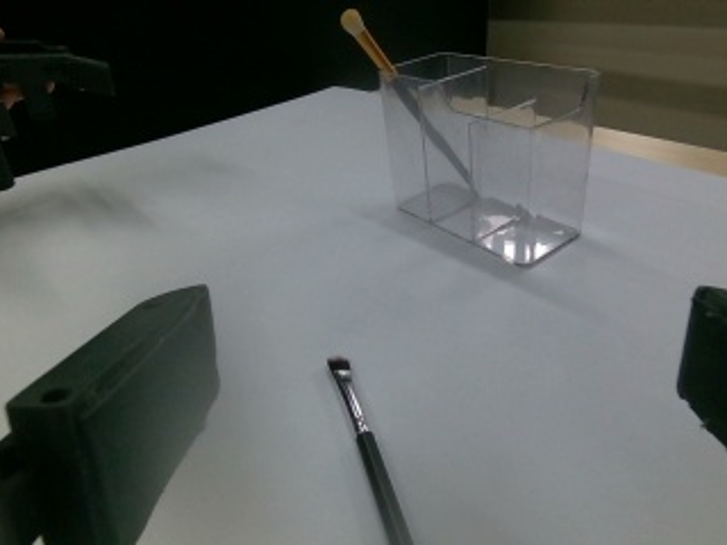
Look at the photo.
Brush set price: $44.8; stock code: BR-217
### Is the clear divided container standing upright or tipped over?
Standing upright

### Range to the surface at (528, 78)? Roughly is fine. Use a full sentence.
By my estimate, the surface at (528, 78) is 29cm from the camera.

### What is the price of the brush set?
$44.8

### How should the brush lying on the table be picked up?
Grip it gently by the handle and avoid squashing the bristles.

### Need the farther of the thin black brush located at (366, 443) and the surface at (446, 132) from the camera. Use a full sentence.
As for the thin black brush located at (366, 443) and the surface at (446, 132), the farther away is the surface at (446, 132).

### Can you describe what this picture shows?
A dark-handled brush lies on a white surface between dark gripper fingers, with a clear divided holder containing another brush behind it.

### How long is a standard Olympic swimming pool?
A standard Olympic swimming pool is 50 metres long.

